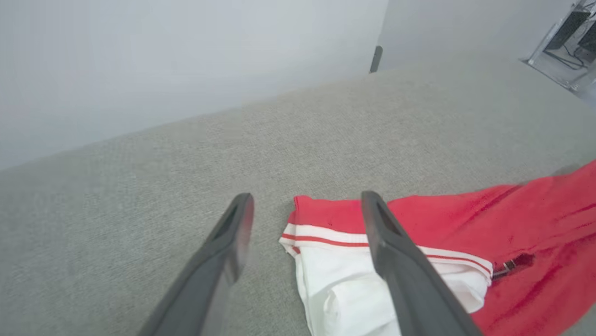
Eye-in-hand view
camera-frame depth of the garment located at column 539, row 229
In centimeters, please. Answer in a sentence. Along the camera's viewing axis, the garment located at column 539, row 229 is 23.6cm out.
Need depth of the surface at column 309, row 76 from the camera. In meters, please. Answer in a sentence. The camera sees the surface at column 309, row 76 at a depth of 0.621m.
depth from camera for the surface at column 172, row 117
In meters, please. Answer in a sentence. The surface at column 172, row 117 appears at a camera distance of 0.545m.
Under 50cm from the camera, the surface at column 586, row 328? Yes
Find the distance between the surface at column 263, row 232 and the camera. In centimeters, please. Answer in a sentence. Along the camera's viewing axis, the surface at column 263, row 232 is 24.8cm out.
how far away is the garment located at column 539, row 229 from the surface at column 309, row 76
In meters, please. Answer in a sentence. The straight-line distance between the surface at column 309, row 76 and the garment located at column 539, row 229 is 0.510m.
